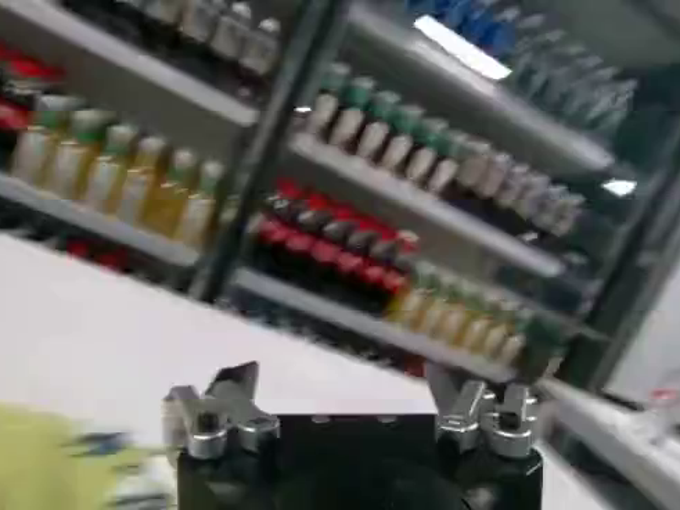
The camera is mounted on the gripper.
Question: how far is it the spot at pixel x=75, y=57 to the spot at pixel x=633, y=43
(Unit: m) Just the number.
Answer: 1.554

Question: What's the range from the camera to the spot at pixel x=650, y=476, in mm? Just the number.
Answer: 974

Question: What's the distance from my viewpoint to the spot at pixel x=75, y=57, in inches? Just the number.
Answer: 45.7

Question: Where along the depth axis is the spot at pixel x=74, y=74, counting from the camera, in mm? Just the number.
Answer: 1158

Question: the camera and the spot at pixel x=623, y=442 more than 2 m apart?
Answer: No

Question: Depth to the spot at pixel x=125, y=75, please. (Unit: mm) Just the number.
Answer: 1223

